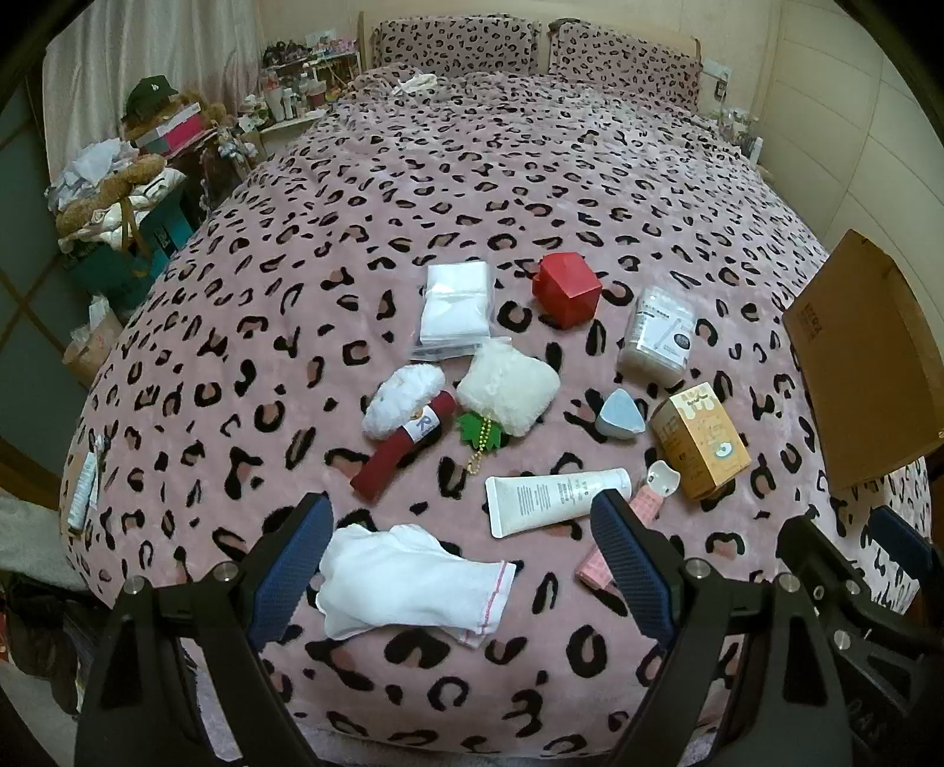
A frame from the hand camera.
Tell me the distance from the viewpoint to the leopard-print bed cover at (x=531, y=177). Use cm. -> 48.5 cm
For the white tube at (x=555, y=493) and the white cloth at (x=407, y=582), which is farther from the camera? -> The white tube
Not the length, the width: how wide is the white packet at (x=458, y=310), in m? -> 0.059 m
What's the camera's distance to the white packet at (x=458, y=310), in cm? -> 30.3 cm
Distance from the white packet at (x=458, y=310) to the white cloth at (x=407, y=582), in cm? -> 21.5 cm
